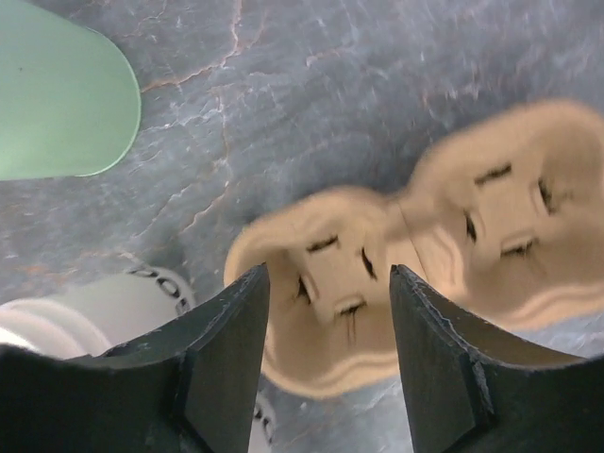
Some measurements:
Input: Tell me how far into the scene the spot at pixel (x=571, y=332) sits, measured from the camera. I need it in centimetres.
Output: 27.0 cm
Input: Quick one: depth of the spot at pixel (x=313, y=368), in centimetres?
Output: 23.5 cm
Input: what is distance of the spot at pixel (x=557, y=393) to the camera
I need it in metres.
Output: 0.043 m
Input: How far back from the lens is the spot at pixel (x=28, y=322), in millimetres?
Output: 184 mm
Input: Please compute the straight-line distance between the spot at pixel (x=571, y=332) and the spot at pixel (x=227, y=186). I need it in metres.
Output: 0.263 m
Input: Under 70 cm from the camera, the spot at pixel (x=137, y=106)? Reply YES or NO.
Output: YES
